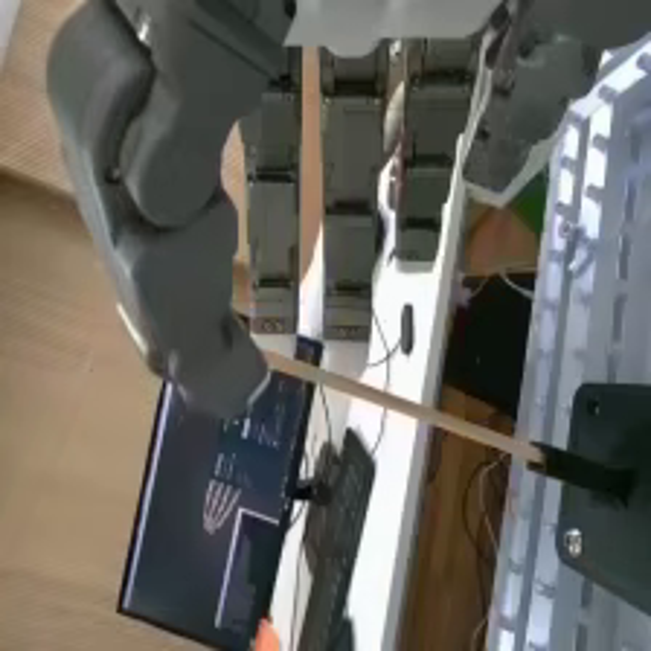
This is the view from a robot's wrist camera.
Prompt: Identify whichever of the surface at (568, 143) and the black holder at (588, 472) lies farther from the camera.
Response: the surface at (568, 143)

Prompt: Checking: how far is the surface at (387, 242) from my camera right now? A rough figure will do. Say it as you would aloud.
Response: eight hundred forty millimetres

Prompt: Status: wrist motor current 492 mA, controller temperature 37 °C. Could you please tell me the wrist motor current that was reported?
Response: The reported wrist motor current is 492 mA.

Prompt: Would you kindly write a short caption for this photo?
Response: A grey robotic hand grips a thin wooden stick above a cluttered workspace.

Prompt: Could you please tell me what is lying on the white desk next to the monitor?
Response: A black keyboard

Prompt: Which one's nearer, the surface at (387, 620) or the surface at (82, 550)?
Response: the surface at (387, 620)

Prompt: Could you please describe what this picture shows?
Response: A grey mechanical hand holds a thin, light-coloured stick whose other end meets a black part, with a desk, a dark screen, cables and a wooden floor in the background.

